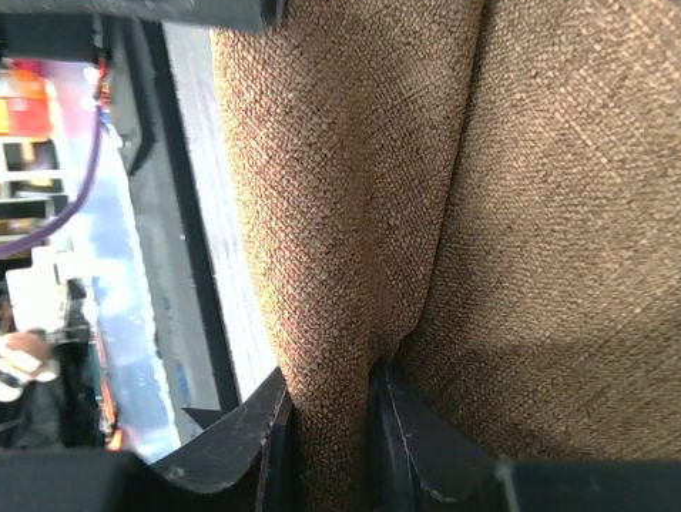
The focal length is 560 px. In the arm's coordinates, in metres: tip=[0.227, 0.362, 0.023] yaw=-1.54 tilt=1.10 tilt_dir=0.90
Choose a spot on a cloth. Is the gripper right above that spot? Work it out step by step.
Cloth: pixel (519, 181)
Going straight down, the gripper lands at: (379, 367)
Offset right in the image ≈ 0.045 m
Offset up in the image ≈ 0.053 m
Image right, in the arm's axes = (cos(yaw), sin(yaw)) = (cos(-1.54), sin(-1.54)) = (0.031, -1.000)
Image up, in the arm's axes = (-sin(yaw), cos(yaw)) = (1.000, 0.031)
Move = offset right · image right + offset up · image up = 0.045 · (0.031, -1.000) + 0.053 · (1.000, 0.031) = (0.054, -0.043) m
New position = tip + move = (0.227, 0.362) + (0.054, -0.043) = (0.281, 0.319) m
Distance to move = √(0.054² + (-0.043)²) = 0.069 m
Lined up (within 0.02 m)? 0.069 ≥ 0.02, so no
